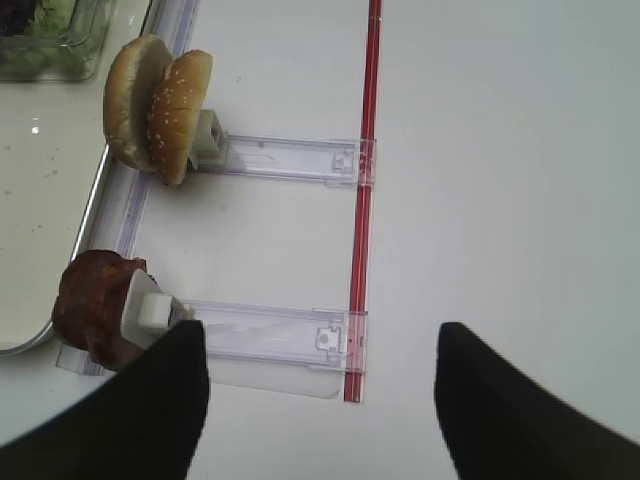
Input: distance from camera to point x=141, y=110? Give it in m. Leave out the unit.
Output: 0.304
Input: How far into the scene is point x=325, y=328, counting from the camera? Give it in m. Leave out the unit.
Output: 0.319
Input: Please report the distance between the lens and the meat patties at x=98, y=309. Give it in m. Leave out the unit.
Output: 0.258
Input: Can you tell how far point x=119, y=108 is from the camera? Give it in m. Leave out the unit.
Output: 0.288
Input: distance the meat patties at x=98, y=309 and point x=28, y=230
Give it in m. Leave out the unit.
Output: 0.132
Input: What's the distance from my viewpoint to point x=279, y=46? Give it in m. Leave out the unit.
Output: 0.417
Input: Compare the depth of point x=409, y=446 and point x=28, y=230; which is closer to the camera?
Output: point x=409, y=446
